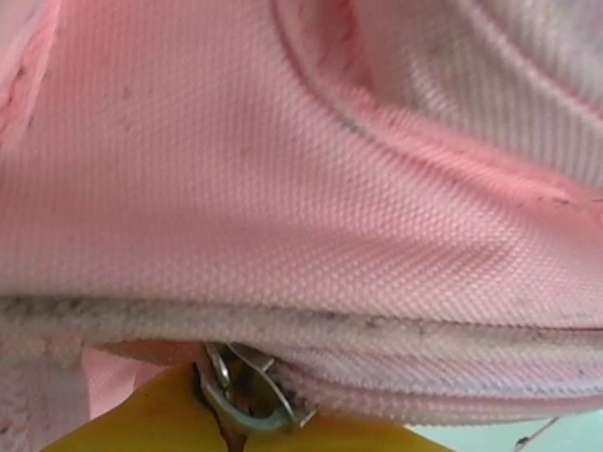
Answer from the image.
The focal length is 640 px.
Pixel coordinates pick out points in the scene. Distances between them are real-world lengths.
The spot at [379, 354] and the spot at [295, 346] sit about 1.0cm from each other.
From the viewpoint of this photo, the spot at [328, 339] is 7.6cm away.
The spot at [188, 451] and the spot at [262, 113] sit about 3.9cm from each other.
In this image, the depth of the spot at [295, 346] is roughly 7.6cm.
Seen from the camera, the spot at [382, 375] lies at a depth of 7.9cm.
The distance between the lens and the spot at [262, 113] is 7.5cm.
